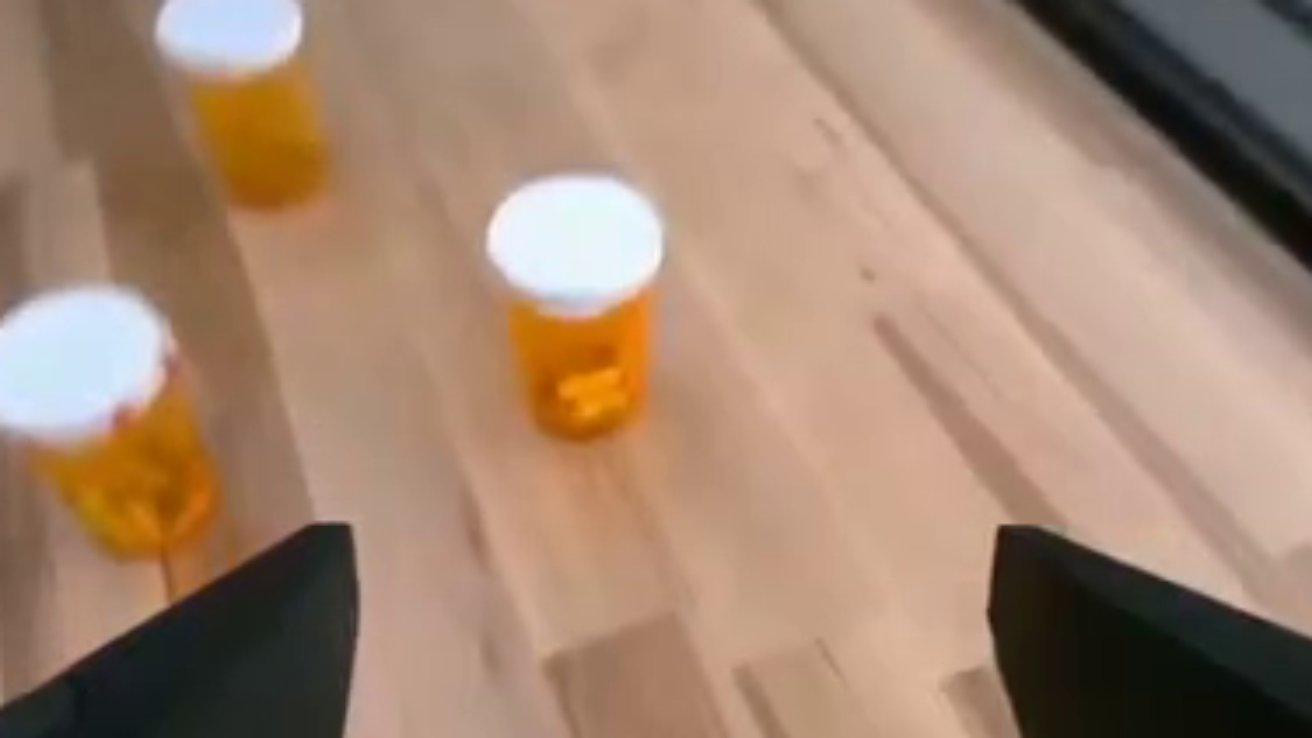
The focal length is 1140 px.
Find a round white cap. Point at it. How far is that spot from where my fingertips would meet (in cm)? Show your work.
Where the fingertips would meet: pixel (693, 566), depth ≈ 10.9 cm
Round white cap: pixel (232, 19), depth ≈ 35.8 cm
Ahead = object depth - fingertip depth = 35.8 - 10.9 = 24.9 cm
Right of the fingertips ≈ -12.2 cm
Down from the fingertips ≈ -13.1 cm
Distance = sqrt(ahead^2 + right^2 + down^2) = sqrt(24.9^2 + (-12.2)^2 + (-13.1)^2) = 30.7 cm
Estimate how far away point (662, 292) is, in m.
0.369
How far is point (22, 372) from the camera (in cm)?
27.0
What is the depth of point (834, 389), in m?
0.341
